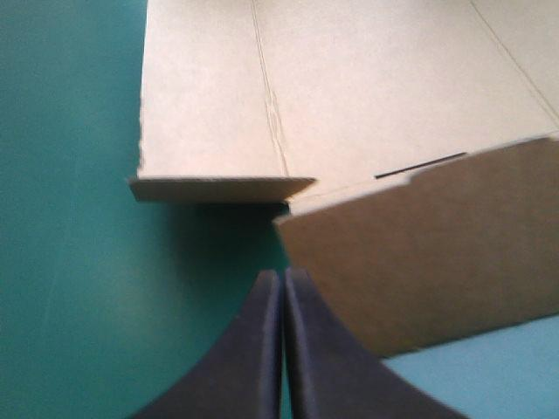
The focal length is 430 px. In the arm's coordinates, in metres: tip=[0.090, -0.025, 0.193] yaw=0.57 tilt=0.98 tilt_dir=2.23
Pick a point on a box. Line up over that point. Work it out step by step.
Box: at (400, 120)
Where the gripper would land: (316, 389)
Gap right in the image ≈ 0.074 m
Gap up in the image ≈ 0.172 m
Image right, in the arm's axes = (cos(yaw), sin(yaw)) = (cos(0.57), sin(0.57)) = (0.842, 0.540)
Image up, in the arm's axes = (-sin(yaw), cos(yaw)) = (-0.540, 0.842)
Move = gap right × image right + gap up × image up = 0.074 × (0.842, 0.540) + 0.172 × (-0.540, 0.842) = (-0.031, 0.185) m
New position = tip + move = (0.090, -0.025) + (-0.031, 0.185) = (0.059, 0.160) m
Length of the move = √((-0.031)² + 0.185²) = 0.188 m
Lined up before moving (within 0.02 m)? 0.188 ≥ 0.02, so no
